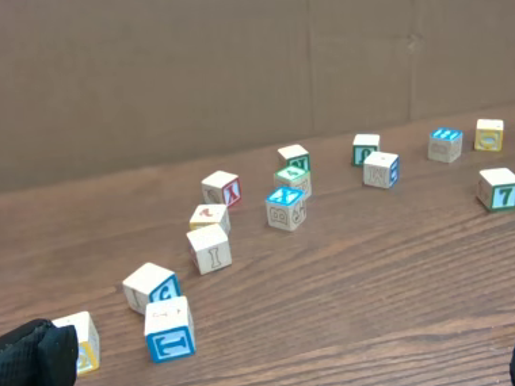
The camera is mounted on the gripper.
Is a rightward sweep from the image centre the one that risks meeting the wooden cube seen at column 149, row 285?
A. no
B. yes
A
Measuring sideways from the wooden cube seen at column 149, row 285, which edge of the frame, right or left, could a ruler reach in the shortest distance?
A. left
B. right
A
